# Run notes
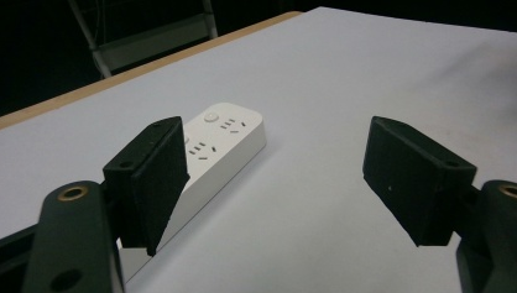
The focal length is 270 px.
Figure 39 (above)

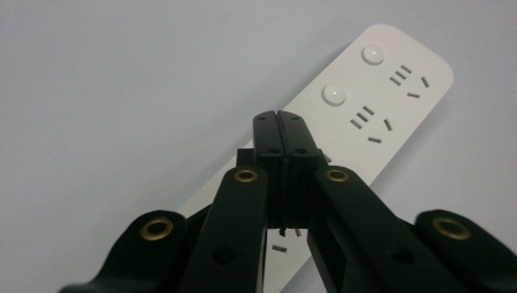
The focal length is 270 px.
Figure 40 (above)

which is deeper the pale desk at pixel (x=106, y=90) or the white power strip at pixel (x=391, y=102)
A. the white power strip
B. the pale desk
B
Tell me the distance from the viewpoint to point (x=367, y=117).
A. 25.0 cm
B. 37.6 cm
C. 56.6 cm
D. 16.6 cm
D
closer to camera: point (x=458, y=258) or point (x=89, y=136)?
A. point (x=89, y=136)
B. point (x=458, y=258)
B
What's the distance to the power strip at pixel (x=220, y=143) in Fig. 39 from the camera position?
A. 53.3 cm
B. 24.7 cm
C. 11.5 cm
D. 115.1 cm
B
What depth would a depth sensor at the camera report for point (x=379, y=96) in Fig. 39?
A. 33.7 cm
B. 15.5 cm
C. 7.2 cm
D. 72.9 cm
A
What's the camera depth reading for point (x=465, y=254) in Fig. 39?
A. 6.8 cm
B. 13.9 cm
A
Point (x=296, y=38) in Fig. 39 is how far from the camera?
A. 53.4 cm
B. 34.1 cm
A
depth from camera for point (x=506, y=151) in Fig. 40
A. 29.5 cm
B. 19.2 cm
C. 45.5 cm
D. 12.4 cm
B
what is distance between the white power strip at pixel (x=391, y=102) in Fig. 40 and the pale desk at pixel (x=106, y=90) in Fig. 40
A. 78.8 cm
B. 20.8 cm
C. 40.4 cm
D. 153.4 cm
B
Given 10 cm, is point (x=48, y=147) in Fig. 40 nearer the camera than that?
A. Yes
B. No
B
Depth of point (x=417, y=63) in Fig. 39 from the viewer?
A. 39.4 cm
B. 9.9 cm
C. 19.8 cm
A
